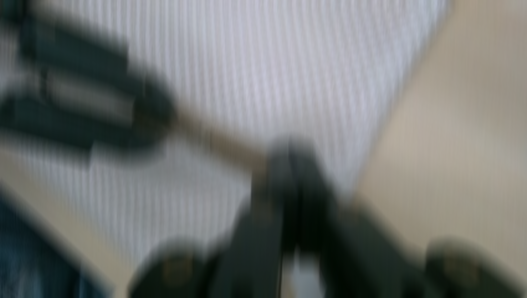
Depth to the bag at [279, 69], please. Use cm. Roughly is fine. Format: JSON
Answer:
{"answer_cm": 12}
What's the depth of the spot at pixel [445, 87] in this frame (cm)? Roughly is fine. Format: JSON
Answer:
{"answer_cm": 11}
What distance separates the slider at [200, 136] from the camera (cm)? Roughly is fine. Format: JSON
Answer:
{"answer_cm": 12}
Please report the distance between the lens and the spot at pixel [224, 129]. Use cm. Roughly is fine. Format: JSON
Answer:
{"answer_cm": 12}
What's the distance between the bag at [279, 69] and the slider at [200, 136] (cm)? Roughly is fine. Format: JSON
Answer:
{"answer_cm": 5}
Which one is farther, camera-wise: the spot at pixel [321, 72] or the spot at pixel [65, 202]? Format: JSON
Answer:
{"answer": "spot at pixel [65, 202]"}
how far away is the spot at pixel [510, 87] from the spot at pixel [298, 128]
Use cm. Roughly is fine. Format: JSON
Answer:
{"answer_cm": 8}
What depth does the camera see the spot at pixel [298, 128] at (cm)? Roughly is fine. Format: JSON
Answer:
{"answer_cm": 12}
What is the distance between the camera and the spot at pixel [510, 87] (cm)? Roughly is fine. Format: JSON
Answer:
{"answer_cm": 10}
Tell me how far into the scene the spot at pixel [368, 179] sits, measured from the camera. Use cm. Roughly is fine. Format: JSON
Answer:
{"answer_cm": 11}
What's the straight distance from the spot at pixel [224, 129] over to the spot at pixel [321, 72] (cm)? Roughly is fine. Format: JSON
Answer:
{"answer_cm": 5}
